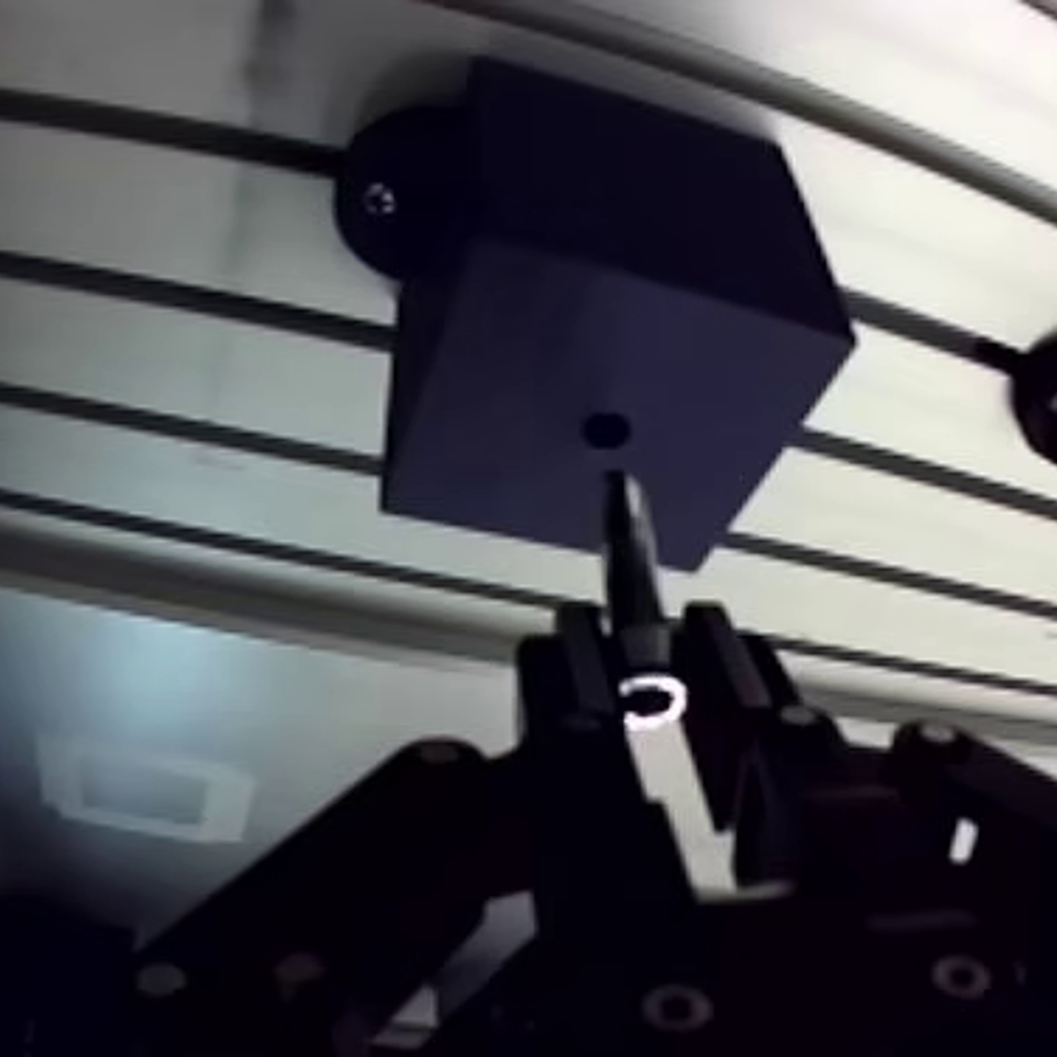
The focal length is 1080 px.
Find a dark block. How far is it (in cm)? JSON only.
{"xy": [622, 296], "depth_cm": 18.3}
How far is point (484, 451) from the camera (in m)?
0.21
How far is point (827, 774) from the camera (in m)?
0.12
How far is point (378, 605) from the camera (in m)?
0.38
